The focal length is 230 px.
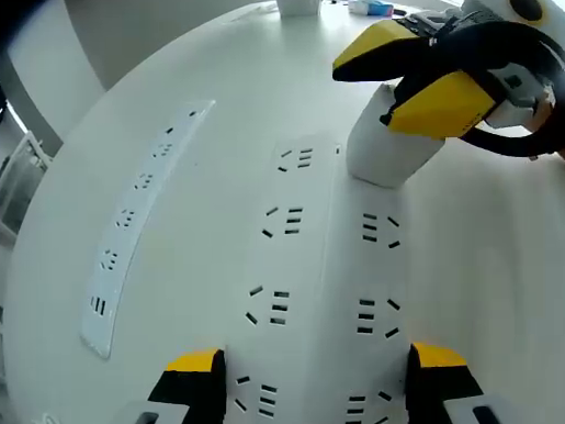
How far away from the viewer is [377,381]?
7.5 cm

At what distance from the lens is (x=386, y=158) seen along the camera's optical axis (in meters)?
0.106

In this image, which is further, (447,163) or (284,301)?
(447,163)

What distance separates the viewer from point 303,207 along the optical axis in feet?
0.417

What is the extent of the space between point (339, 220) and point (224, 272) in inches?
3.25

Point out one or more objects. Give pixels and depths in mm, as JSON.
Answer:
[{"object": "white charger", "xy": [388, 155], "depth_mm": 104}, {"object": "white desk", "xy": [498, 275], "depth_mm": 109}, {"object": "wide white power strip", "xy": [316, 308], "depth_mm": 96}]

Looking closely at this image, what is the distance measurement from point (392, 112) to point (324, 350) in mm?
102

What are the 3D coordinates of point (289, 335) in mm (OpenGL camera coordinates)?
(2, -54, -92)

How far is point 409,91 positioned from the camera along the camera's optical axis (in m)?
0.071

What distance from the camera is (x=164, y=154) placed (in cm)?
22.9

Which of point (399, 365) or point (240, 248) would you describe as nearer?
point (399, 365)

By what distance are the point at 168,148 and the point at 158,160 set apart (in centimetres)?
1.8

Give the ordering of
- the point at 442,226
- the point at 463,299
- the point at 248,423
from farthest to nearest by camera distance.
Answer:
the point at 442,226
the point at 463,299
the point at 248,423

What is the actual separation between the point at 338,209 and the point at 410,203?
0.071 metres

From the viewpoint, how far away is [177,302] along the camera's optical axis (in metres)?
0.141

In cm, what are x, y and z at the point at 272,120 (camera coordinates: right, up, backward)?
(-1.2, 9.3, -22.3)

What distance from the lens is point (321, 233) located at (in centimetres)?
11.5

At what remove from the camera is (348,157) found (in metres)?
0.128
